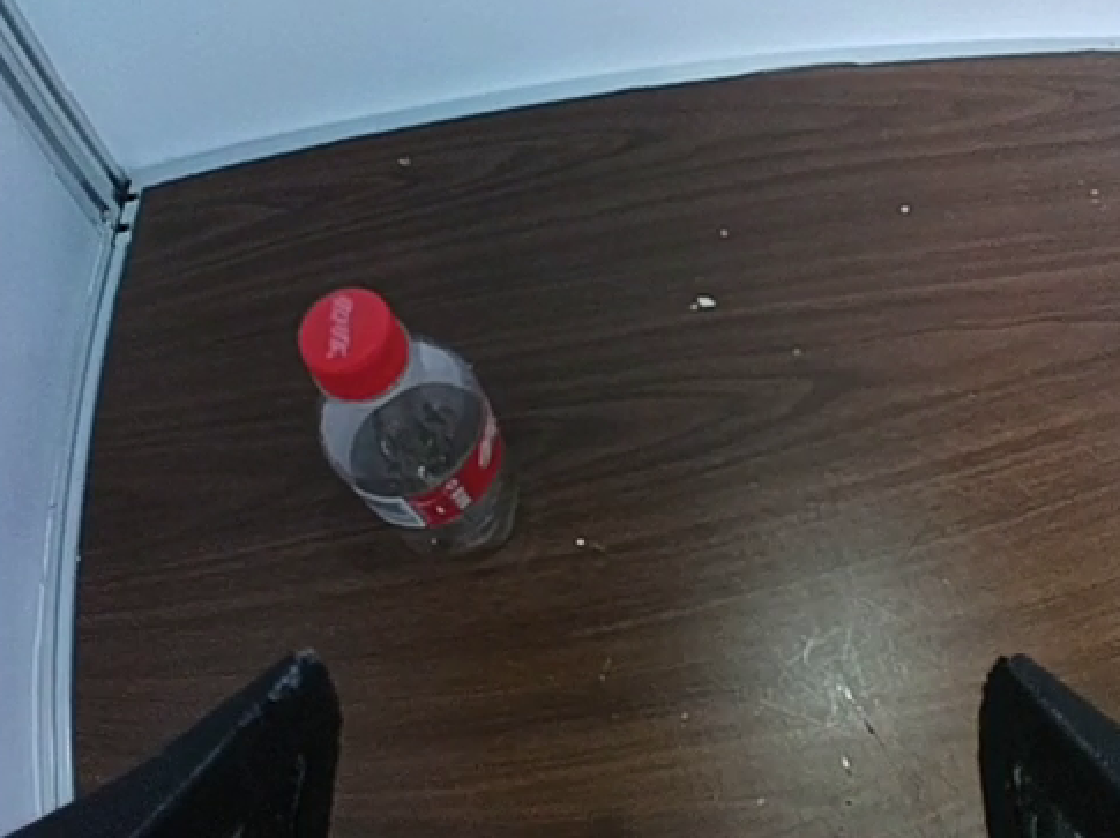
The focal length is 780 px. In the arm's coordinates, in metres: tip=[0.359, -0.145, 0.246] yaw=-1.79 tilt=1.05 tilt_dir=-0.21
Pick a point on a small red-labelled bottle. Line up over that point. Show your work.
Small red-labelled bottle: pixel (412, 439)
Spot straight below the gripper: (666, 764)
Gap right in the image ≈ -0.082 m
Gap up in the image ≈ 0.094 m
Image right, in the arm's axes = (cos(yaw), sin(yaw)) = (cos(-1.79), sin(-1.79)) = (-0.217, -0.976)
Image up, in the arm's axes = (-sin(yaw), cos(yaw)) = (0.976, -0.217)
Move = gap right · image right + gap up · image up = -0.082 · (-0.217, -0.976) + 0.094 · (0.976, -0.217) = (0.110, 0.060) m
Goal = tip + move = (0.359, -0.145) + (0.110, 0.060) = (0.469, -0.085) m
Length of the move = √(0.110² + 0.060²) = 0.125 m
Lined up already (within 0.02 m)? 0.125 ≥ 0.02, so no
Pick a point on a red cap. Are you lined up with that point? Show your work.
Red cap: pixel (349, 335)
Spot straight below the gripper: (666, 764)
Gap right in the image ≈ -0.090 m
Gap up in the image ≈ 0.106 m
Image right, in the arm's axes = (cos(yaw), sin(yaw)) = (cos(-1.79), sin(-1.79)) = (-0.217, -0.976)
Image up, in the arm's axes = (-sin(yaw), cos(yaw)) = (0.976, -0.217)
Move = gap right · image right + gap up · image up = -0.090 · (-0.217, -0.976) + 0.106 · (0.976, -0.217) = (0.123, 0.065) m
Goal = tip + move = (0.359, -0.145) + (0.123, 0.065) = (0.482, -0.080) m
Length of the move = √(0.123² + 0.065²) = 0.139 m
Lined up (within 0.02 m)? 0.139 ≥ 0.02, so no
